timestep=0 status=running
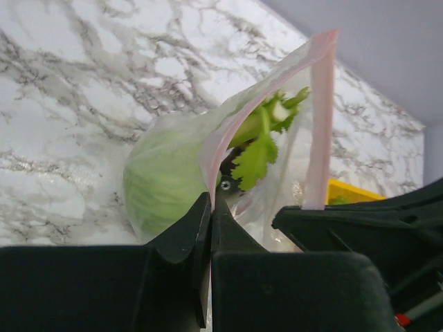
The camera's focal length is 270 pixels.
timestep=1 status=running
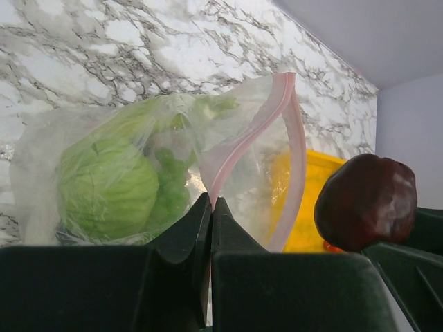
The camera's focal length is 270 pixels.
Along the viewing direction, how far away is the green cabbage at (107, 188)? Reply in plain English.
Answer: It's about 8.6 inches away.
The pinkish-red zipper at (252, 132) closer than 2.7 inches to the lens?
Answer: Nope.
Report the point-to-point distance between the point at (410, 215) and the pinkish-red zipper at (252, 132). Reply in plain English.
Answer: Estimated: 5.1 inches.
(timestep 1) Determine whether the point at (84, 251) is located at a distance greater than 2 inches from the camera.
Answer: Nope.
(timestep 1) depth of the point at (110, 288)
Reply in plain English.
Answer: Its depth is about 1.2 inches.
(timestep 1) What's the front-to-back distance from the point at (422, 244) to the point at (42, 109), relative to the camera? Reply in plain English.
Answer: That's about 4.1 inches.
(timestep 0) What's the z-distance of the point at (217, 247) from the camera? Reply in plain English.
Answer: 3.1 inches from the camera.
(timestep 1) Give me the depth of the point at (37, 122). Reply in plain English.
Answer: It's 13.6 inches away.
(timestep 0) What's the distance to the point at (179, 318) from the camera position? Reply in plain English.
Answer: Estimated at 2.5 inches.
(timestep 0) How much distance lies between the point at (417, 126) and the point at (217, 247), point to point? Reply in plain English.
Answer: My estimate is 40.5 inches.
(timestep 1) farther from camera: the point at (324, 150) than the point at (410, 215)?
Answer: Yep.
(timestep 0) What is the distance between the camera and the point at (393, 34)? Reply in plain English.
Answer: Roughly 24.0 inches from the viewpoint.
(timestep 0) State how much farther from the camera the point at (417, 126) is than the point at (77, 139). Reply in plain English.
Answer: I'd say 19.3 inches.
